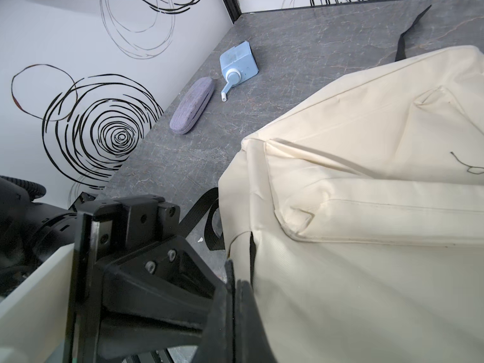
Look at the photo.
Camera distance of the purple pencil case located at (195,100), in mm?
514 mm
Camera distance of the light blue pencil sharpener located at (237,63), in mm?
485 mm
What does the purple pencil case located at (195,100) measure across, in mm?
59 mm
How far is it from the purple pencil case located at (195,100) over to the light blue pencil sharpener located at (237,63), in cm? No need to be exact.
13 cm
